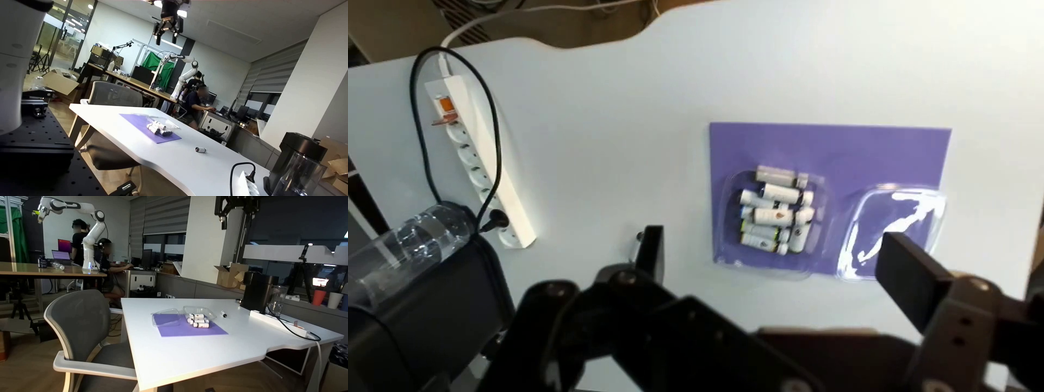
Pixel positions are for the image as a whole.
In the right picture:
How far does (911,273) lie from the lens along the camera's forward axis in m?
0.135

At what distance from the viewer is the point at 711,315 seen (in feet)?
0.302

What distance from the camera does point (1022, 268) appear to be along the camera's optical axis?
1.938 feet

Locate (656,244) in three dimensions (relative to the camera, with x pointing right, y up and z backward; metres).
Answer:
(-0.014, -0.016, -0.139)

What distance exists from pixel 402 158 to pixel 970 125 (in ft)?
3.144

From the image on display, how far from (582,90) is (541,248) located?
13.50 inches

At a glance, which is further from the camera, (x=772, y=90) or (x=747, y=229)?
(x=747, y=229)

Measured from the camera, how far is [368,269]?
0.684 m

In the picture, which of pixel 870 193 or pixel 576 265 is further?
pixel 576 265

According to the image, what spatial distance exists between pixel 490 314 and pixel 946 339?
3.095 ft

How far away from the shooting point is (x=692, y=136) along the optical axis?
61.5 centimetres

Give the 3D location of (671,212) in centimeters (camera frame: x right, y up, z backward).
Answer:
(-4.5, -2.5, -68.7)

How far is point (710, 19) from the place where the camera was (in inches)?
21.11

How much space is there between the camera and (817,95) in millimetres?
546

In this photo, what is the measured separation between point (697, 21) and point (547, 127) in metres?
0.306

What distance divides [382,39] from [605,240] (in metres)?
1.044

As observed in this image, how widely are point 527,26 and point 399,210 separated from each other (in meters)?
0.832

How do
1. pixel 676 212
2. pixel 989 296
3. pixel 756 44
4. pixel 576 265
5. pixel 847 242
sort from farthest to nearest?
pixel 576 265, pixel 676 212, pixel 847 242, pixel 756 44, pixel 989 296

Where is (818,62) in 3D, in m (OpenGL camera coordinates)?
(0.158, 0.179, -0.528)

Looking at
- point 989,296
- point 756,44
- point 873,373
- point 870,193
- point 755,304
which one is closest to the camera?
point 873,373

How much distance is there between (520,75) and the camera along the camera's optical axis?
2.084ft

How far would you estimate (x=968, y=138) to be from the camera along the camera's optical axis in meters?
0.527

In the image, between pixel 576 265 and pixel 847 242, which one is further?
pixel 576 265
